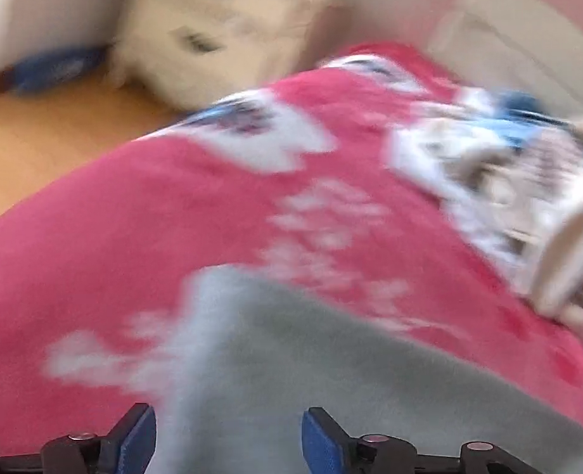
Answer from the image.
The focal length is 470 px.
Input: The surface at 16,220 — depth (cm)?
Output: Approximately 25.4 centimetres
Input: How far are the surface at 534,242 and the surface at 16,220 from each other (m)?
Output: Approximately 0.512 metres
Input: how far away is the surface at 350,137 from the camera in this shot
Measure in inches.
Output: Approximately 22.5 inches
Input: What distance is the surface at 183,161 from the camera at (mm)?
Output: Approximately 366 millimetres
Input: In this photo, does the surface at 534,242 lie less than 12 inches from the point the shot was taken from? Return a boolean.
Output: False
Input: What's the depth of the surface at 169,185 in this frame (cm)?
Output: Approximately 33.3 centimetres
